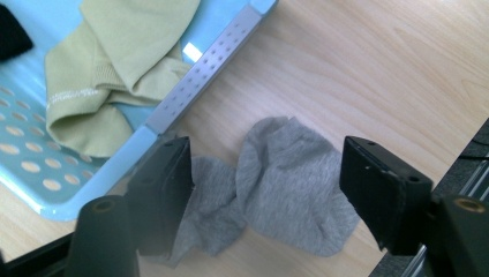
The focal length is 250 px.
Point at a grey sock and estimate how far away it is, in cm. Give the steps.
Position in the image: (295, 208)
Edge pixels: (278, 239), (318, 135)
Size in the image = √((318 − 278)² + (239 − 135)²) = 111 px
Physical size ≈ 8.7 cm
Distance = focal length × physical size ÷ size in the image = 250 × 8.7 ÷ 111 = 19.6 cm
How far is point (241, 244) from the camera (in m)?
0.205
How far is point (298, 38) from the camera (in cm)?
21.0
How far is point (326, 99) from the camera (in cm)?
21.0
